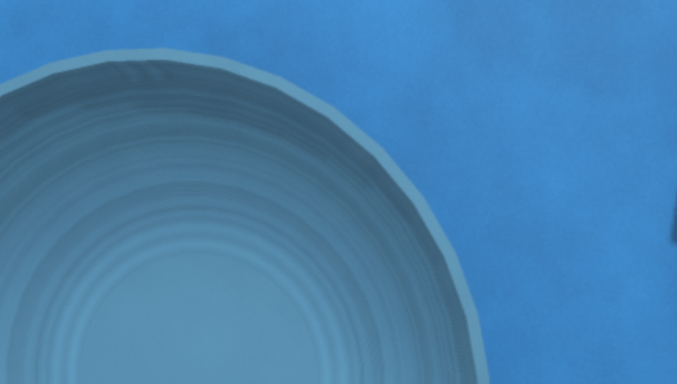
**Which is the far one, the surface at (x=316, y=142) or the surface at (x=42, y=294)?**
In terms of distance to the camera, between the surface at (x=316, y=142) and the surface at (x=42, y=294) the larger belongs to the surface at (x=42, y=294).

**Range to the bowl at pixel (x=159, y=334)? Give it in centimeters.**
In this image, the depth of the bowl at pixel (x=159, y=334) is roughly 27.5 cm.

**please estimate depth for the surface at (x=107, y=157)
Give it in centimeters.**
The surface at (x=107, y=157) has a depth from the camera of 26.8 cm.

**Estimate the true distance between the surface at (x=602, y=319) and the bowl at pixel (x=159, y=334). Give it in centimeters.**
The surface at (x=602, y=319) and the bowl at pixel (x=159, y=334) are 13.5 cm apart.

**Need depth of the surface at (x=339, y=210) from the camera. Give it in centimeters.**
The camera is separated from the surface at (x=339, y=210) by 25.1 cm.

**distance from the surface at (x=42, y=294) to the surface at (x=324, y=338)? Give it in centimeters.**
The distance from the surface at (x=42, y=294) to the surface at (x=324, y=338) is 9.0 cm.

